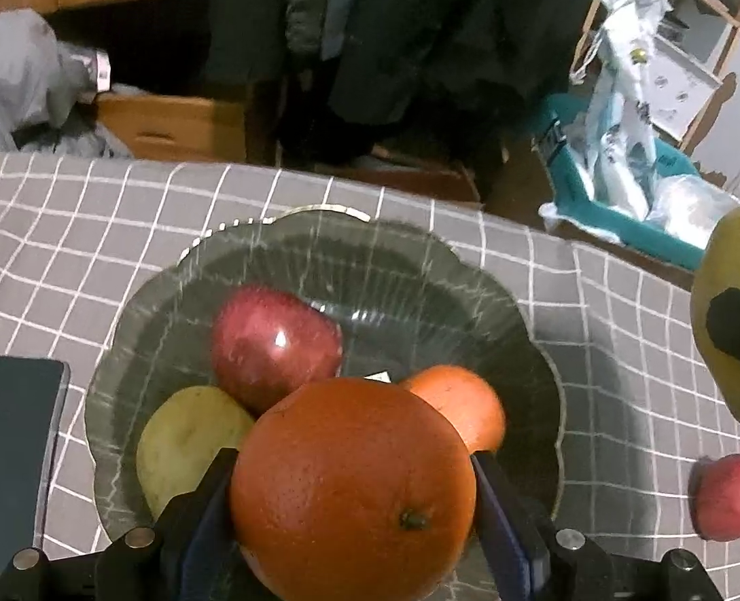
distance from point [685, 385] to point [111, 134]? [inches] Leave out the unit.
Answer: 38.1
Distance of point [111, 134] from the lens? [inches] Leave out the unit.
Answer: 26.2
Work out which of point [558, 31] and point [685, 385] is closer to the camera.
Answer: point [685, 385]
Please report the distance between the lens and point [352, 468]. [inches] Leave out the unit.
Answer: 3.2
is point [494, 307] more distant from the lens than point [403, 424]
(yes/no)
Answer: yes
